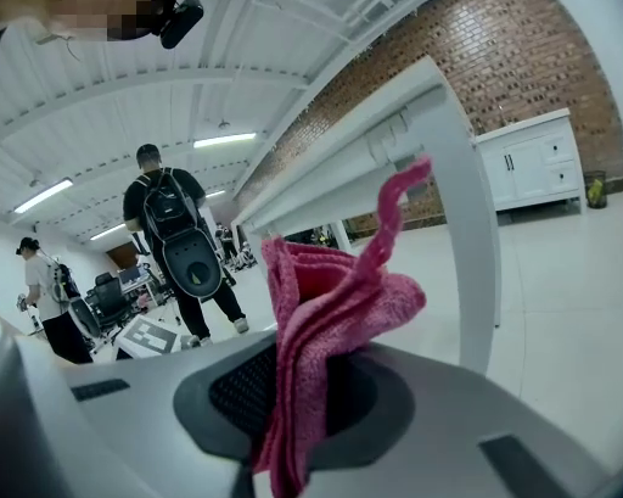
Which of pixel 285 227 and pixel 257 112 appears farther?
pixel 257 112

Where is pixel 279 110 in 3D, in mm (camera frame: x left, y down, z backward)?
(594, -2743, -3037)

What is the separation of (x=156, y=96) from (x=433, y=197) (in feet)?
12.201

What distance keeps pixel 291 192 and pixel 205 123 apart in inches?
136.01

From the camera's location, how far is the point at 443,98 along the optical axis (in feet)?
0.442

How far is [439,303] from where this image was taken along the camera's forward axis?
2.816 ft

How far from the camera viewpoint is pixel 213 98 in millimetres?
2029

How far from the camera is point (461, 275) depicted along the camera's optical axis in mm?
212

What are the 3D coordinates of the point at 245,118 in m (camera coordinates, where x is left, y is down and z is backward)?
(1.219, -2.467, -2.862)

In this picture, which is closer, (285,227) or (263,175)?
(285,227)

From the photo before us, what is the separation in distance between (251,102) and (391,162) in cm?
346.4

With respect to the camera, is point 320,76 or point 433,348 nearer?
point 433,348

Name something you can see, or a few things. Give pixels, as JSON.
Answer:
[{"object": "backpack", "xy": [180, 238]}]

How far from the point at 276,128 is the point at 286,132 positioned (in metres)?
0.315

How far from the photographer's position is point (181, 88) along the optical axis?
5.091 ft

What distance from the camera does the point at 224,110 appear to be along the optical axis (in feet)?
7.764

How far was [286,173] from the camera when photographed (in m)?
0.354

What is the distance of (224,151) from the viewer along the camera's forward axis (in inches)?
148.00
